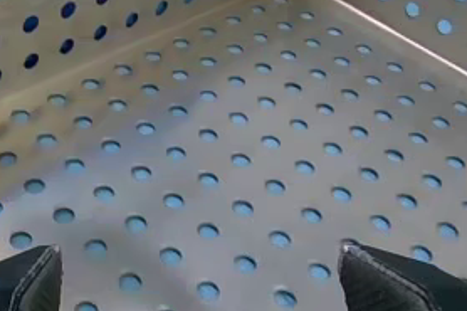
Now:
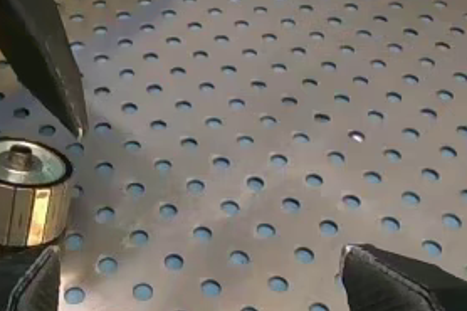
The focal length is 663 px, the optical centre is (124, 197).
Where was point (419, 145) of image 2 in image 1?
out of view
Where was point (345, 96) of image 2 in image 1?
out of view
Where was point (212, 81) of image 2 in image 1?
[226, 277]
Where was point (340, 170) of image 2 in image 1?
out of view
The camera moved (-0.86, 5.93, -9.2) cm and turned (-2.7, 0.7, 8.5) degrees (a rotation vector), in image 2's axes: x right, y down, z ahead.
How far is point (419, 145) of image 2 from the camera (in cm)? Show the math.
Same point in image 1: out of view, so can't triangulate
Depth ≈ 25.7 cm
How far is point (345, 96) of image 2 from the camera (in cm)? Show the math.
Same point in image 1: out of view, so can't triangulate
Depth ≈ 27.8 cm
